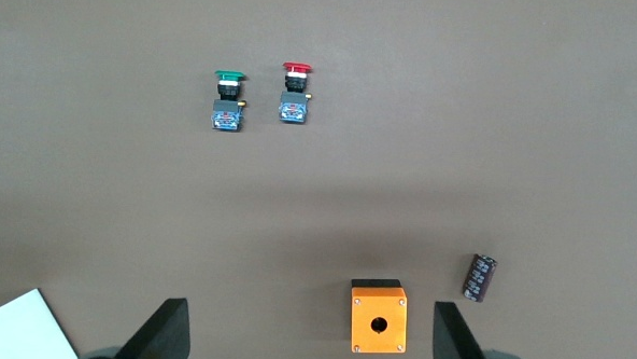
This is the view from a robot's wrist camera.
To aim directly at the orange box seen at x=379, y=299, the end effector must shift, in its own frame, down.
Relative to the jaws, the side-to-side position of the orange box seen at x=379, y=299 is 6.2 centimeters right.
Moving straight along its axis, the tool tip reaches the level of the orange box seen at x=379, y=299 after 36.8 centimeters.
